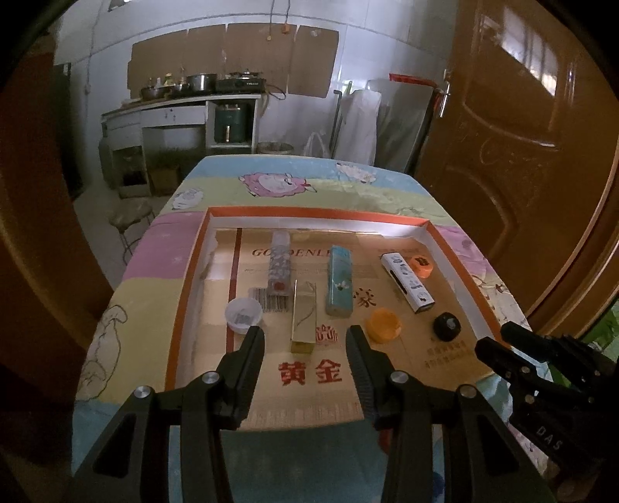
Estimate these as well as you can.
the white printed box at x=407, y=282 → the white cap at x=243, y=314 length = 167 mm
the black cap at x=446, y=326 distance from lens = 202 mm
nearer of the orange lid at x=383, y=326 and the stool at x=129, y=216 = the orange lid
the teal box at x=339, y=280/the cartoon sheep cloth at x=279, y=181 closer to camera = the teal box
